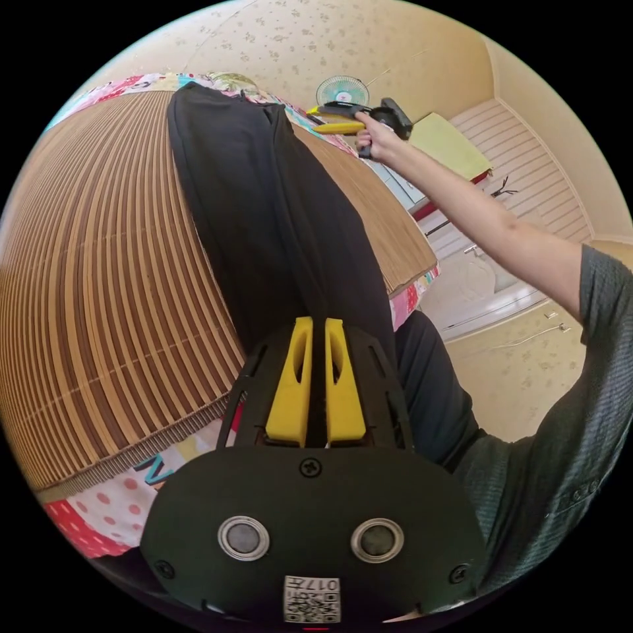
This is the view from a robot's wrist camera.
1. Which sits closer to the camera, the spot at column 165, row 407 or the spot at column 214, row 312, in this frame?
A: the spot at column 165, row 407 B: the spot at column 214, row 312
A
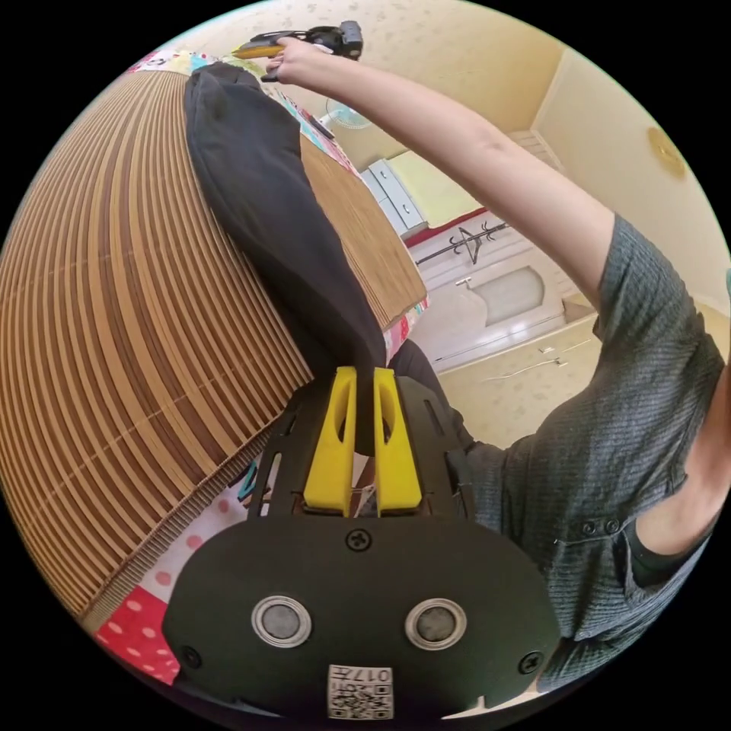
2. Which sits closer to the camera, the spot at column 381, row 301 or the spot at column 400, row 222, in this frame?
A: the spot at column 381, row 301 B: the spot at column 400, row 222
A
